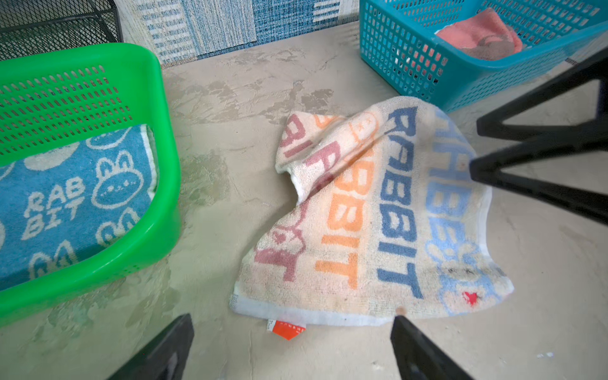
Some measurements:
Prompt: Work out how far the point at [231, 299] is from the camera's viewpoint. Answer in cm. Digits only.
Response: 20.6

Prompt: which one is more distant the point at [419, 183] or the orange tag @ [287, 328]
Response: point at [419, 183]

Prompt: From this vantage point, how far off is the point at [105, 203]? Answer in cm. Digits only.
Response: 21.3

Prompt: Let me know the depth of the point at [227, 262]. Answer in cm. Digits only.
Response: 22.4

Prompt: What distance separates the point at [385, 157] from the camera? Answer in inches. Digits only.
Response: 9.5

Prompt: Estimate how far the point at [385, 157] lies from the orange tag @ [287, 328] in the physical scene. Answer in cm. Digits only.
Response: 19.2

